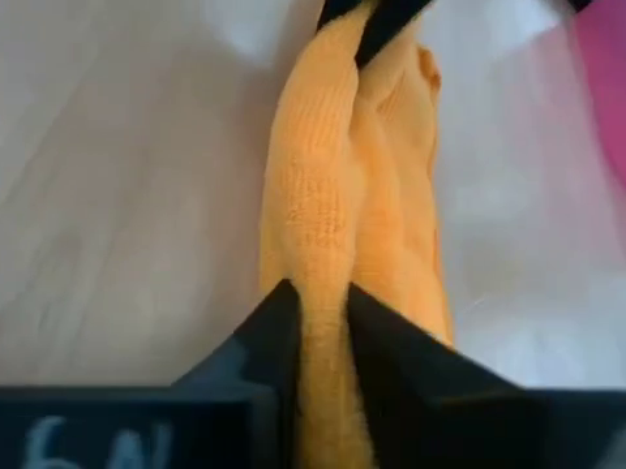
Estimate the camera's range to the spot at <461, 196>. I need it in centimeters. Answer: Roughly 19.1 centimeters.
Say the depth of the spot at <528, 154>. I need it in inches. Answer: Somewhere near 10.3 inches.
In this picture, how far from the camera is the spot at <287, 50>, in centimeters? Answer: Estimated at 15.0 centimeters.
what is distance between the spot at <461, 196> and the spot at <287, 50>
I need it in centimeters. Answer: It's about 9.7 centimeters.
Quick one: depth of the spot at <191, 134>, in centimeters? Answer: 11.3 centimeters, roughly.
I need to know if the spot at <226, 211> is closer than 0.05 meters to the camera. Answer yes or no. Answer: No
